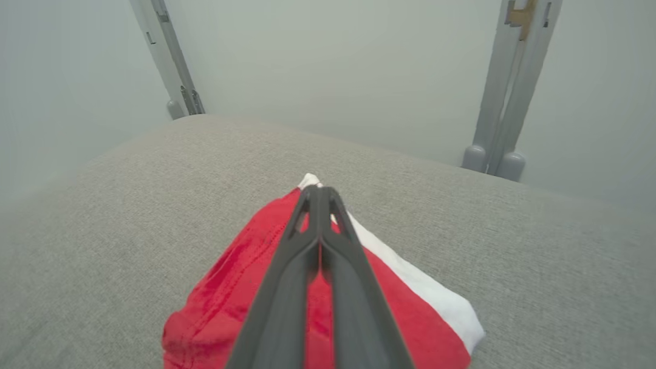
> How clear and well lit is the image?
It is brightly and evenly lit but slightly soft and hazy.
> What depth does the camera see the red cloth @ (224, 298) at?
18.5 centimeters
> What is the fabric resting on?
A speckled grey surface
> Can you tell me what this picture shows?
A dark gripper is positioned over a piece of red and white fabric lying on a speckled grey surface, with pale panels and metal posts behind it.
